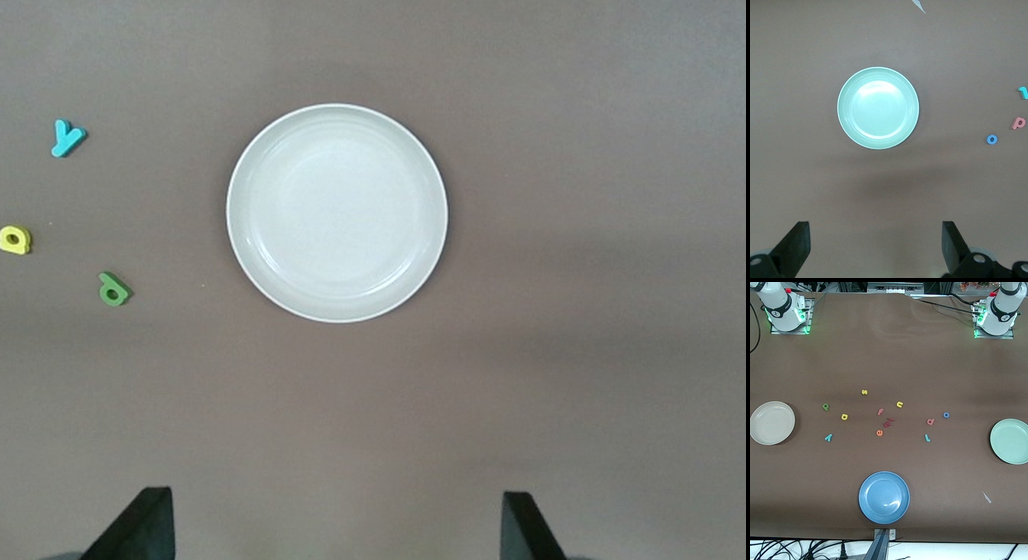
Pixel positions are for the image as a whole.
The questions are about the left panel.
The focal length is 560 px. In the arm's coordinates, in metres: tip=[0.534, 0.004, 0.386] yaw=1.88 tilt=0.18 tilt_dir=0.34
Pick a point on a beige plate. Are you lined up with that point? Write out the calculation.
Beige plate: at (337, 212)
Spot straight below the gripper: (361, 244)
Error right in the image ≈ -0.021 m
Error up in the image ≈ 0.029 m
Image right, in the arm's axes = (cos(yaw), sin(yaw)) = (cos(1.88), sin(1.88)) = (-0.304, 0.953)
Image up, in the arm's axes = (-sin(yaw), cos(yaw)) = (-0.953, -0.304)
Move = error right × image right + error up × image up = -0.021 × (-0.304, 0.953) + 0.029 × (-0.953, -0.304) = (-0.021, -0.029) m
New position = tip + move = (0.534, 0.004) + (-0.021, -0.029) = (0.513, -0.025) m
Length of the move = √((-0.021)² + (-0.029)²) = 0.036 m
Lined up (within 0.02 m)? 0.036 ≥ 0.02, so no
